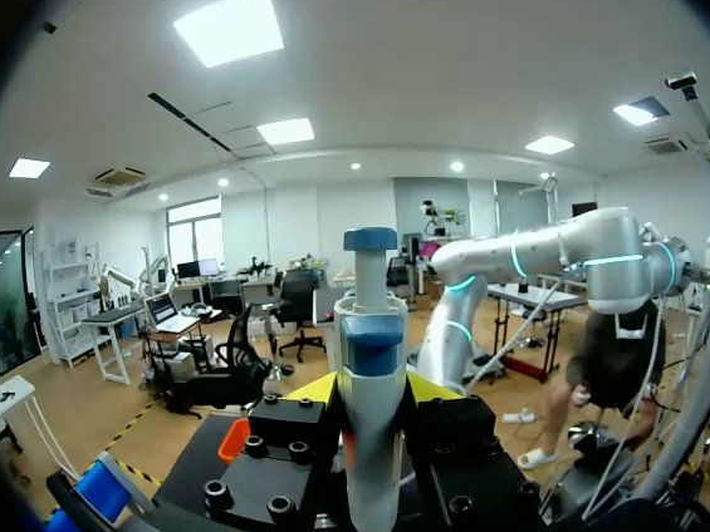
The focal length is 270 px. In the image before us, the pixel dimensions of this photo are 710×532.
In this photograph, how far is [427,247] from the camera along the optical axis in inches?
204.52

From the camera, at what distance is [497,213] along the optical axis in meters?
5.312

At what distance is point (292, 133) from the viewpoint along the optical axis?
112.16 inches

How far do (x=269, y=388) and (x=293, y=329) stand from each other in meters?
1.377

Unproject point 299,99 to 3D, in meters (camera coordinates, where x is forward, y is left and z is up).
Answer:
(2.143, 0.544, 1.581)

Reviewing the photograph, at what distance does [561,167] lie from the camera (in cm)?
370.2

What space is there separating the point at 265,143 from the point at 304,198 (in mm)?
2070

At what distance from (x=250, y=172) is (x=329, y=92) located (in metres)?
2.382

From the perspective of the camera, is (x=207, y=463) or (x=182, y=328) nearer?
(x=207, y=463)

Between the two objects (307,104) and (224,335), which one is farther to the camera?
(224,335)

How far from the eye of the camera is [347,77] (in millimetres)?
1835

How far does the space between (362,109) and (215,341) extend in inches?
139.16

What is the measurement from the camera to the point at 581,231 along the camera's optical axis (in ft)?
1.115

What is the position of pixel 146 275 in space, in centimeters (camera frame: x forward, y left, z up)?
(249.5, 252.3, -8.5)

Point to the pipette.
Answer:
(370, 377)

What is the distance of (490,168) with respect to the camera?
4466mm

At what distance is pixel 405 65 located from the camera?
1668 millimetres
